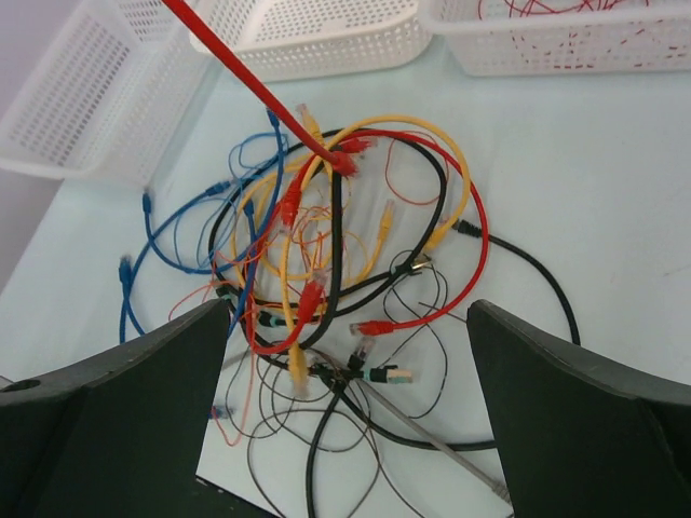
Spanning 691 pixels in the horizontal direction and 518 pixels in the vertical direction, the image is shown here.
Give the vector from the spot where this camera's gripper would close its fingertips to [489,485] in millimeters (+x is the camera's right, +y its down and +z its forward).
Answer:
(114, 165, 190)

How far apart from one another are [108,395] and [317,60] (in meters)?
0.540

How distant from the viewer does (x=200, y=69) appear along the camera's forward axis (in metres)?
0.639

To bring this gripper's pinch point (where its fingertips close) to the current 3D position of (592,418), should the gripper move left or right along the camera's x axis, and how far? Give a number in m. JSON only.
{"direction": "right", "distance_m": 0.044}

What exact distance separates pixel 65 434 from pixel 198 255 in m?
0.498

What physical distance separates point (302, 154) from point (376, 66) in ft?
0.480

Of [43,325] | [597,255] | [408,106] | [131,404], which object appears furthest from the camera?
[43,325]

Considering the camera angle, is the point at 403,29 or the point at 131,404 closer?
the point at 131,404

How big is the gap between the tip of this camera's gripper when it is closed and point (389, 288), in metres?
0.286

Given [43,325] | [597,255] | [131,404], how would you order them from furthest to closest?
[43,325] → [597,255] → [131,404]

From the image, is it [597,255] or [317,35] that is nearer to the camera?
[597,255]

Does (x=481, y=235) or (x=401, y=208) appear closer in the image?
(x=481, y=235)

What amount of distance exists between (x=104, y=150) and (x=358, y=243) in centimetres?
34.2

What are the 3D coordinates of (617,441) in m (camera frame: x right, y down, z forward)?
(0.043, 0.029, 0.067)

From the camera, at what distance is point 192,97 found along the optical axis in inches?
25.56

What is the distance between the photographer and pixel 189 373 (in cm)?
11.4

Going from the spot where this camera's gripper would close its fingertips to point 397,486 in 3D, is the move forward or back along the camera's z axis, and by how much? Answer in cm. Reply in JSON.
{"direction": "forward", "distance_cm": 21.6}

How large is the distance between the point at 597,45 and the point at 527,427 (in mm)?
425

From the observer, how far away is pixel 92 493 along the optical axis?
73 mm

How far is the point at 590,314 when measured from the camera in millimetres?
363

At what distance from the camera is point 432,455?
1.196 ft

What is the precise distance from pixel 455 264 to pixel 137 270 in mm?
416

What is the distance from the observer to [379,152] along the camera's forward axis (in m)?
0.500

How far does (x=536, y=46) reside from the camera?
410mm

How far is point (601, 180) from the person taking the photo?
40.1cm

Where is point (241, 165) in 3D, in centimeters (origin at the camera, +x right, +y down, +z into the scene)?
(-14.8, -13.0, 57.2)

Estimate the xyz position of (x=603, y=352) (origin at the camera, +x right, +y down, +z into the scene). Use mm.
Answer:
(212, 76, 350)
